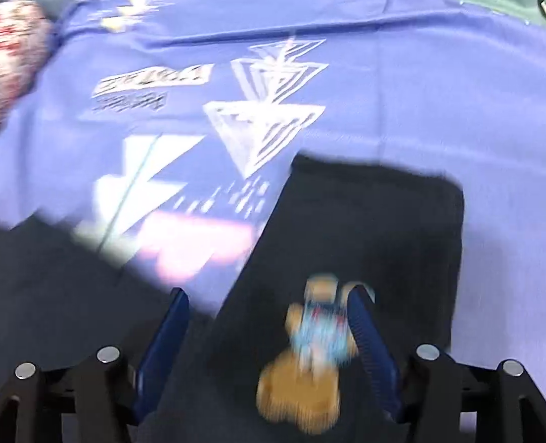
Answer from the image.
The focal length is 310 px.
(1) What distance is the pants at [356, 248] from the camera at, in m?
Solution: Around 0.184 metres.
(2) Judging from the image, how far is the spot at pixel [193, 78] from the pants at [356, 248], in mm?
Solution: Somewhere around 237 millimetres.
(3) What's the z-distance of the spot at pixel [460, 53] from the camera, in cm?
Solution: Around 25.8 centimetres.
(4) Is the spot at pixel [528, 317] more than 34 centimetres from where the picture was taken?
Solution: no
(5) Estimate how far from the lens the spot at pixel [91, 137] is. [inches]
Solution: The camera is 11.7 inches from the spot at pixel [91, 137].
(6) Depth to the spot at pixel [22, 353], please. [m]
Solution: 0.173 metres, roughly.
